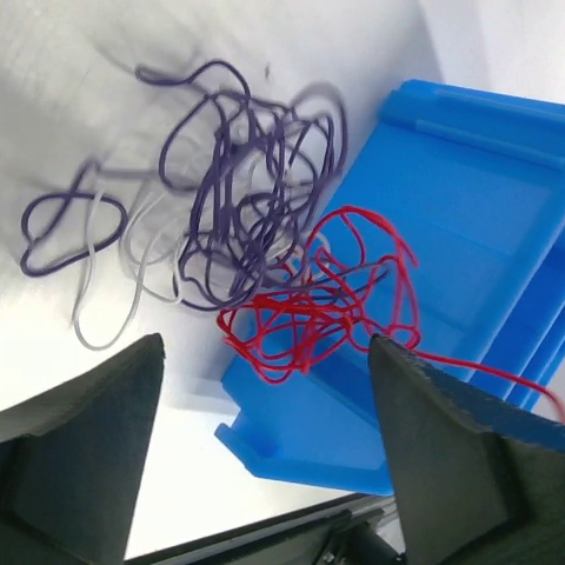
Is the blue bin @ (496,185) to your left, gripper-wise? (Y/N)

N

Suppose you drive the end effector forward by 2 in. Would you still come up short of the blue bin? (Y/N)

Y

